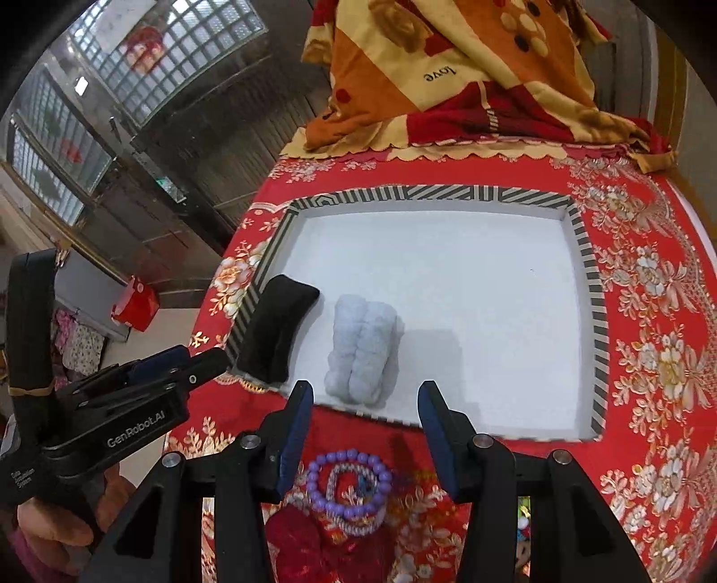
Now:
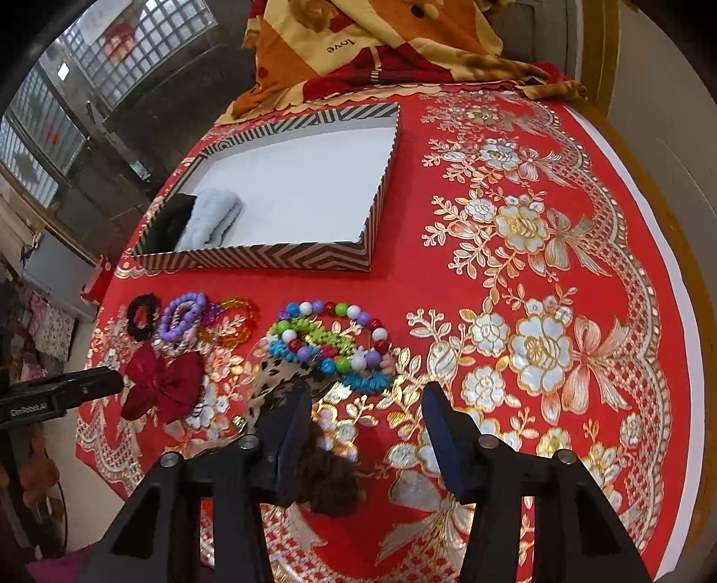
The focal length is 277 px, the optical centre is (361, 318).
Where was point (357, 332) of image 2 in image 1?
hidden
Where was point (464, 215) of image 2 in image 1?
[639, 365]
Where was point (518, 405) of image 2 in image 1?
[649, 524]
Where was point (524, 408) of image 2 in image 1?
[651, 526]
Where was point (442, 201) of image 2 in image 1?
[623, 346]
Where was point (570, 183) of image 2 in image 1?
[695, 306]
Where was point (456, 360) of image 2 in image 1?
[625, 505]
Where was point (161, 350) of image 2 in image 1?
[310, 509]
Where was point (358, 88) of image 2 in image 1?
[475, 136]
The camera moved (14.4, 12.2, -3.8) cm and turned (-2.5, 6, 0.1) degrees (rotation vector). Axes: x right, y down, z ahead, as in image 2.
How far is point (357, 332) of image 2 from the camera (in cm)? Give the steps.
Match in image 1: hidden, so can't triangulate
Depth ≈ 19.1 cm
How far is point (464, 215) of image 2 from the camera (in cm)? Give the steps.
Match in image 1: (639, 365)
Lens distortion: too large to triangulate
Depth ≈ 21.2 cm
